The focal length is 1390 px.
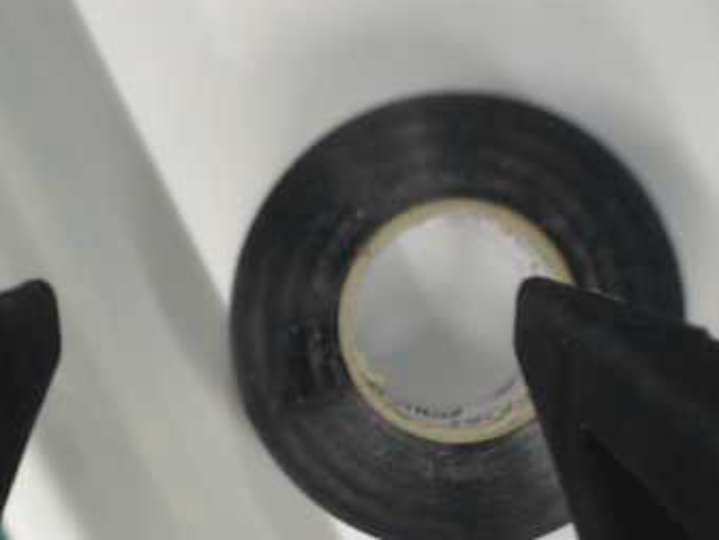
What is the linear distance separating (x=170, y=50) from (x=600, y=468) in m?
0.124

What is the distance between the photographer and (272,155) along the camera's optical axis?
0.232 metres

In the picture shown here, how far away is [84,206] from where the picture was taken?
0.226m

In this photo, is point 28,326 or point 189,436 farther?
point 189,436

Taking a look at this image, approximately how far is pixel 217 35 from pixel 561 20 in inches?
2.29

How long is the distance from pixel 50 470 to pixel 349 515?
0.048m

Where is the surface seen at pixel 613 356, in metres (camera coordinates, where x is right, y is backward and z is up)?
(0.022, -0.122, -0.008)

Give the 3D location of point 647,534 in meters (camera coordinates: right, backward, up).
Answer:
(0.026, -0.128, -0.024)

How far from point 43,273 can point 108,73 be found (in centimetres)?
3.8

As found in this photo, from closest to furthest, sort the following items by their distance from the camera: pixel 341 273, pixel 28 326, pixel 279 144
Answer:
pixel 28 326 < pixel 341 273 < pixel 279 144

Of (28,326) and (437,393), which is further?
(437,393)

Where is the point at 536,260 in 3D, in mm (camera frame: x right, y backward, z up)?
(28, -222, 2)

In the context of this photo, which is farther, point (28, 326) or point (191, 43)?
point (191, 43)

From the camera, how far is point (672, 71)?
238mm

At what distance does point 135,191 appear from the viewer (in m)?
0.229

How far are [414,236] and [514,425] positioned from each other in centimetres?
3.6

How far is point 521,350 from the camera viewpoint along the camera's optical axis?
0.517ft

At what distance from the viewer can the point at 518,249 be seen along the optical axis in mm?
226

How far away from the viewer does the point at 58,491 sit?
0.191 m

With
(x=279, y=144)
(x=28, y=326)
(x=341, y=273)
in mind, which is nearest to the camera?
(x=28, y=326)

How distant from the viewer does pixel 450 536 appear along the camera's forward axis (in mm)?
216

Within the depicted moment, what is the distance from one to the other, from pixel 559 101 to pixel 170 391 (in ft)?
0.267

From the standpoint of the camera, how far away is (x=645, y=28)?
238 mm
